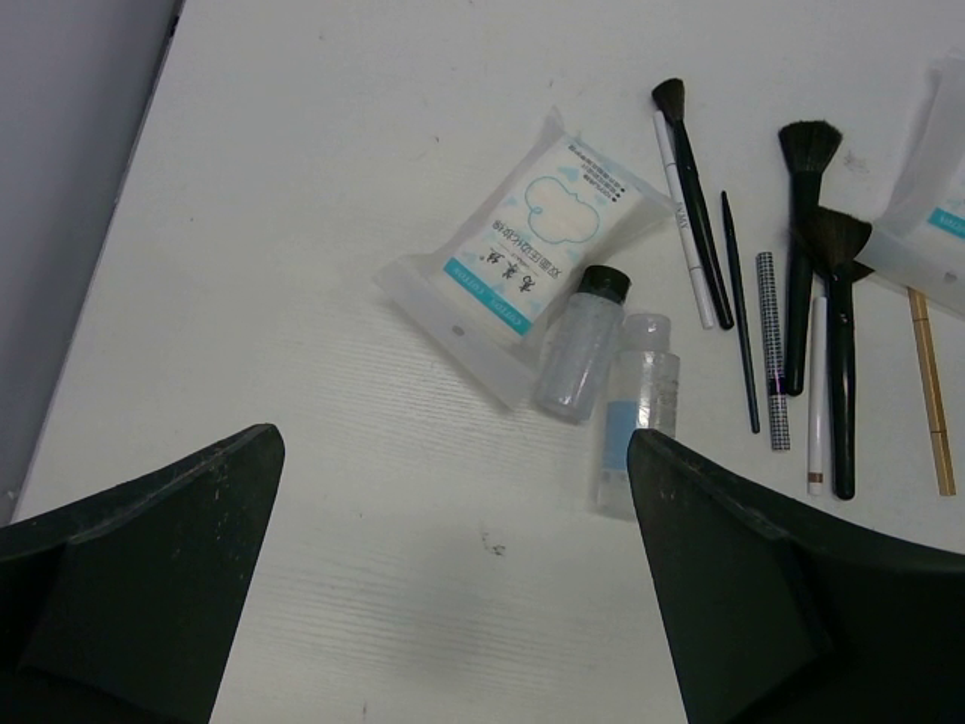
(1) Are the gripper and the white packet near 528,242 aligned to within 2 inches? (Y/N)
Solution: N
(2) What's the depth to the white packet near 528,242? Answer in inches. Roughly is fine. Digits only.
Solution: 13
